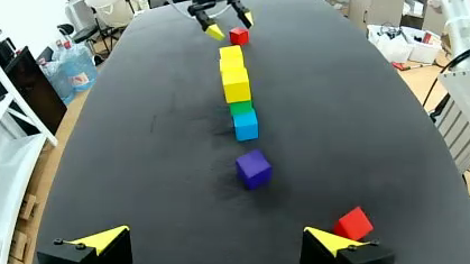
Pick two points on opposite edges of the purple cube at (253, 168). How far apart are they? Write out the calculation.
Real size: about 4.0 cm
Opposite edges: (246, 154), (261, 184)
Apparent size = sqrt((261 - 246)^2 + (184 - 154)^2) = 34 px
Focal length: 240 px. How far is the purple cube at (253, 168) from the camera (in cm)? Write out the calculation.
Depth = focal length * real size / apparent size = 240 * 4.0 / 34 = 28.2 cm
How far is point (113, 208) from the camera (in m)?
0.29
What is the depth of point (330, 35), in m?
0.48
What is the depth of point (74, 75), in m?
1.80
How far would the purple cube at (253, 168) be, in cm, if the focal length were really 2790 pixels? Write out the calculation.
Depth = focal length * real size / apparent size = 2790 * 4.0 / 34 = 328.2 cm
